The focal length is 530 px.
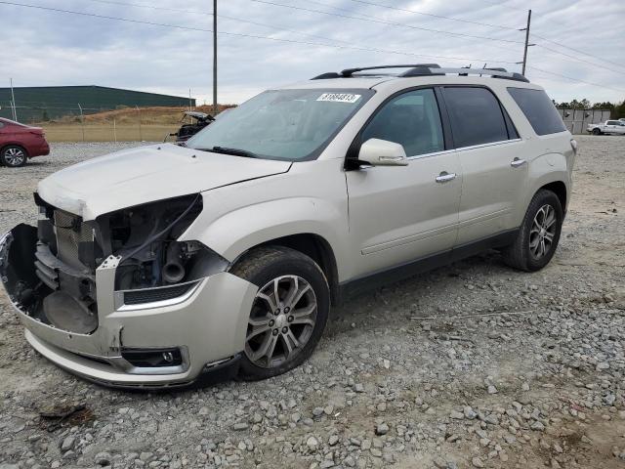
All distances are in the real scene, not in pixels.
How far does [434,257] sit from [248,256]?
174 centimetres

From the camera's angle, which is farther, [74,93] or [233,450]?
[74,93]

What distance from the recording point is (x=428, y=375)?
327 centimetres

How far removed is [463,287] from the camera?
479 cm

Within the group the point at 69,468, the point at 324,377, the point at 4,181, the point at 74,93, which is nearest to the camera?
the point at 69,468

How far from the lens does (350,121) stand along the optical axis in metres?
3.50

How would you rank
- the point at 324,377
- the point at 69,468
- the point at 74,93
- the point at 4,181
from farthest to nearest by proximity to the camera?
the point at 74,93 > the point at 4,181 > the point at 324,377 > the point at 69,468

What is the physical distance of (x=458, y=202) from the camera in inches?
161

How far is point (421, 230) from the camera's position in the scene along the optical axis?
3.86 m

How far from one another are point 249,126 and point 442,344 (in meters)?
2.12

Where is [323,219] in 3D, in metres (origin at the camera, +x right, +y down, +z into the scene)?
(0.07, -0.09, 3.20)

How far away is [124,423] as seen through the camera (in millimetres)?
2748

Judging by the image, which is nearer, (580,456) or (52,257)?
(580,456)

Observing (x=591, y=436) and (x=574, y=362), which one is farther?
(x=574, y=362)

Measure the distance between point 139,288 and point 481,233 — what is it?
9.57ft

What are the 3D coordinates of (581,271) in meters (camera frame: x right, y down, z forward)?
(2.68, 0.36, 5.27)

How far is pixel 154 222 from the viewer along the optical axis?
9.49ft

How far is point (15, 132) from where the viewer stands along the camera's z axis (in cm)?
1390

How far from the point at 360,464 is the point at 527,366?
4.89 ft

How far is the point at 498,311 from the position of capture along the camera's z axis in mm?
4305

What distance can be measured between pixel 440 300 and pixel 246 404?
215 centimetres

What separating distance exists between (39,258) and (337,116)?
2.10 metres

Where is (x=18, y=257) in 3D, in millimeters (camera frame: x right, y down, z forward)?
(-1951, 152, 3514)
